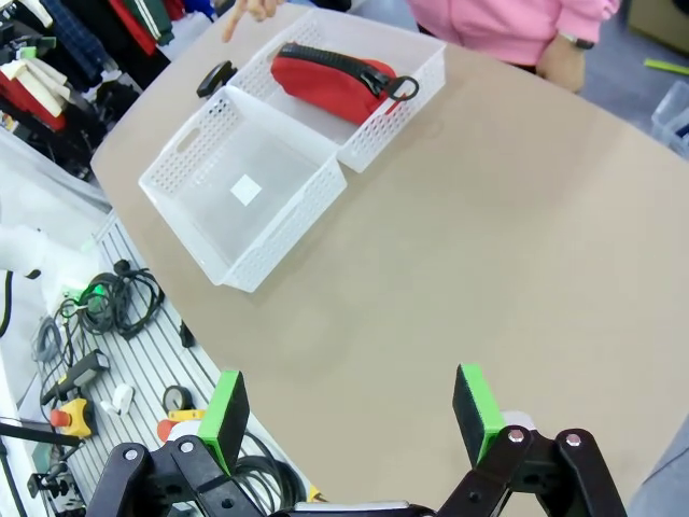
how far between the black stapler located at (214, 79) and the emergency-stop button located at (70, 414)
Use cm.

76.3 cm

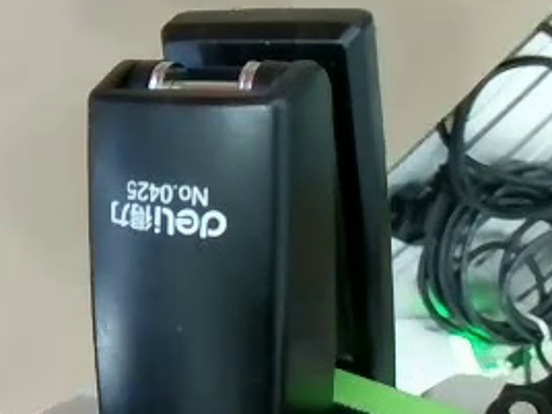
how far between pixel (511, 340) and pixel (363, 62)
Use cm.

49.6 cm

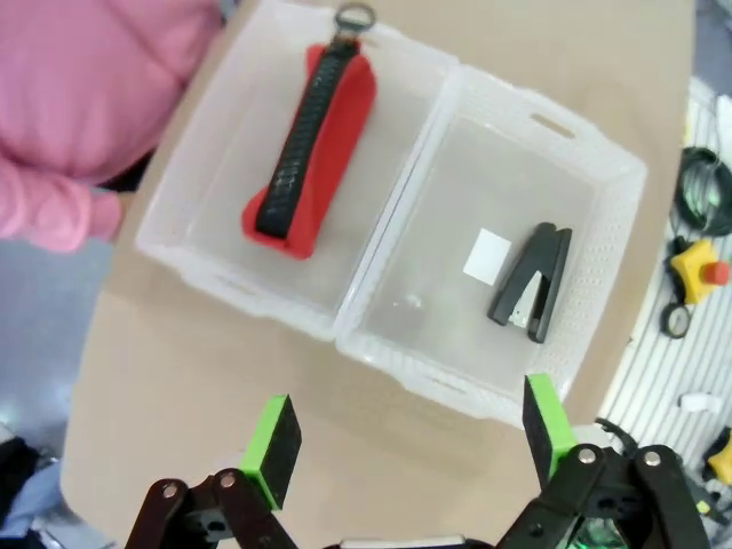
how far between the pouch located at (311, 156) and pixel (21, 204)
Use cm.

33.2 cm

